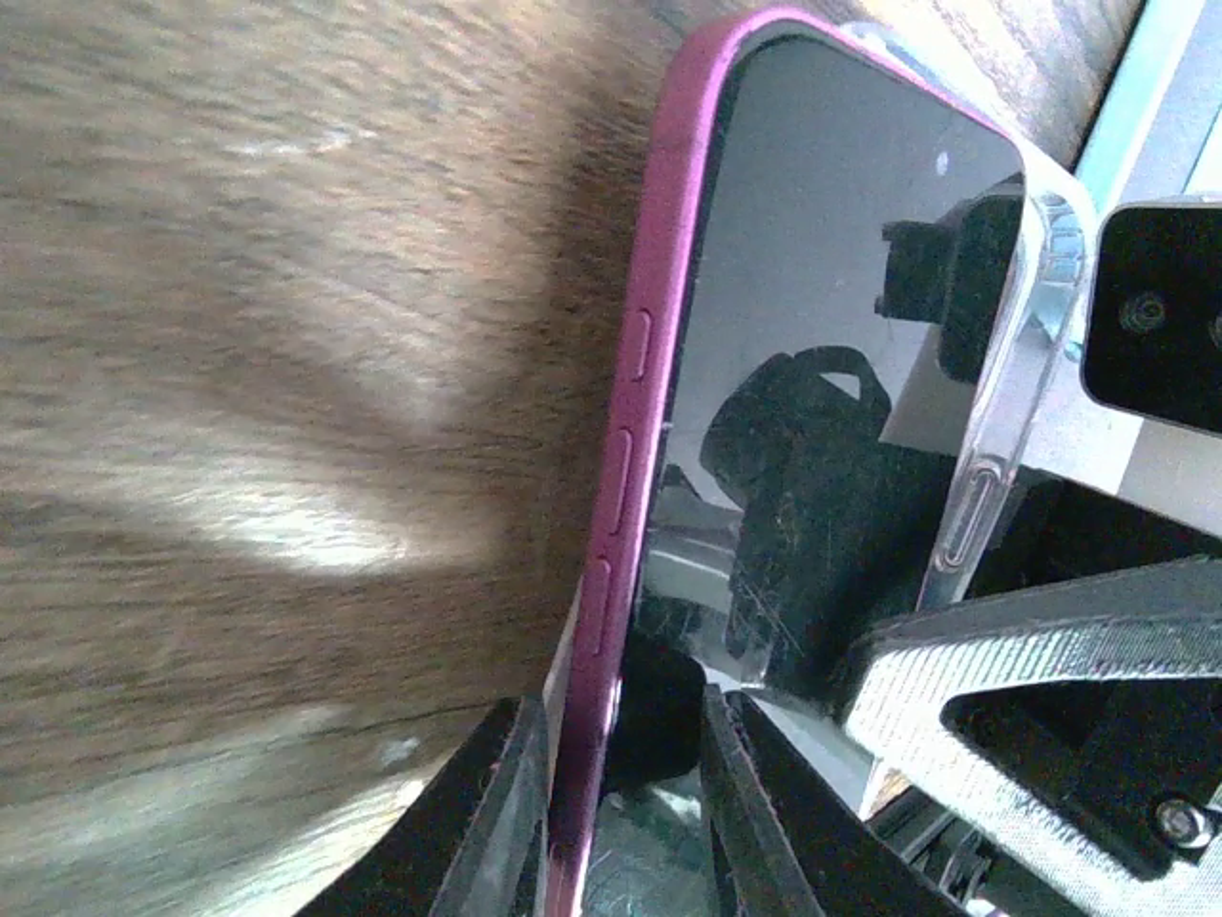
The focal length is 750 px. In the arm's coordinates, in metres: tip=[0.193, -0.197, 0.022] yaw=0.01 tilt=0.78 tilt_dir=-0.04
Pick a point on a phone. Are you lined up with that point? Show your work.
Phone: at (829, 220)
Spot straight below the gripper: (623, 737)
Gap right in the image ~ 0.038 m
Gap up in the image ~ 0.059 m
Image right, in the arm's axes = (cos(yaw), sin(yaw)) = (cos(0.01), sin(0.01)) = (1.000, 0.010)
Image up, in the arm's axes = (-sin(yaw), cos(yaw)) = (-0.010, 1.000)
Move = gap right * image right + gap up * image up = 0.038 * (1.000, 0.010) + 0.059 * (-0.010, 1.000) = (0.037, 0.059) m
Target = tip + move = (0.193, -0.197) + (0.037, 0.059) = (0.230, -0.138) m
Distance to move = sqrt(0.037**2 + 0.059**2) = 0.070 m
Lined up (within 0.02 m)? 0.070 >= 0.02, so no
